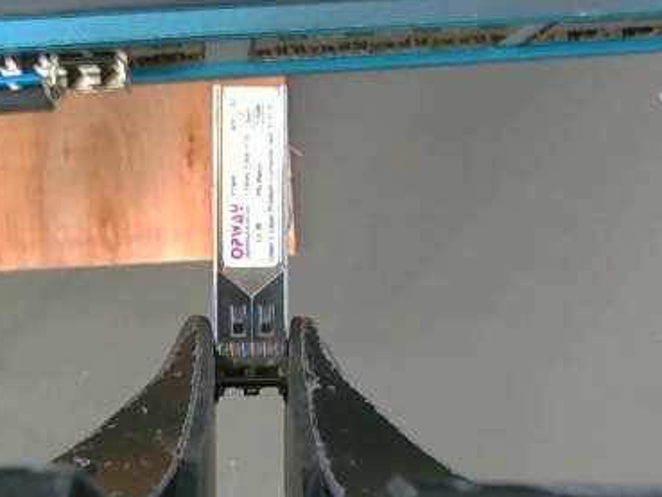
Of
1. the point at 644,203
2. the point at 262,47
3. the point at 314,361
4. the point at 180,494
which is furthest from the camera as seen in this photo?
the point at 644,203

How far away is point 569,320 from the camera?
1.505 ft

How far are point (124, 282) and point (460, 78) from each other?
0.246 meters

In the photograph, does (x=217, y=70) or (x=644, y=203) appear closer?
(x=217, y=70)

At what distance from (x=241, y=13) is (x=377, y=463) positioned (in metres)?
0.082

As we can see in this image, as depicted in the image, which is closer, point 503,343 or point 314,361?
point 314,361

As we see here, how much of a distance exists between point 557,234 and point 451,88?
115 millimetres

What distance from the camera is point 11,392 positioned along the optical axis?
0.387 metres

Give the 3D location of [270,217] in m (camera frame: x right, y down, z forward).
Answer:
(-0.012, -0.006, 0.134)

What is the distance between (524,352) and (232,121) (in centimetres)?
36.0

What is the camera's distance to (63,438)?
391 millimetres

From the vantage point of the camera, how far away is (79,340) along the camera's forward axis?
0.397 meters

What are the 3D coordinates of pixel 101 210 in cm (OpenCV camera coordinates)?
(-13.2, -2.2, 39.5)

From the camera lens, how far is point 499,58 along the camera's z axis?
0.570 feet

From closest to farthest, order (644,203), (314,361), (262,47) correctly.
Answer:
(314,361) → (262,47) → (644,203)

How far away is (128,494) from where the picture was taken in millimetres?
65

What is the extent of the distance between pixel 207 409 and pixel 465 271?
0.363m

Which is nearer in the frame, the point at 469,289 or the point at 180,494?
the point at 180,494

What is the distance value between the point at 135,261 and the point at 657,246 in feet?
1.096

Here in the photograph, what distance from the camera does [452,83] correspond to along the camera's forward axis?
17.88 inches

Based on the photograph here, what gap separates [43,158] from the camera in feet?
1.282

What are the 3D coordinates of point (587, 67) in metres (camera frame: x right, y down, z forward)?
(0.169, -0.120, 0.474)

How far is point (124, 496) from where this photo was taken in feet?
0.213
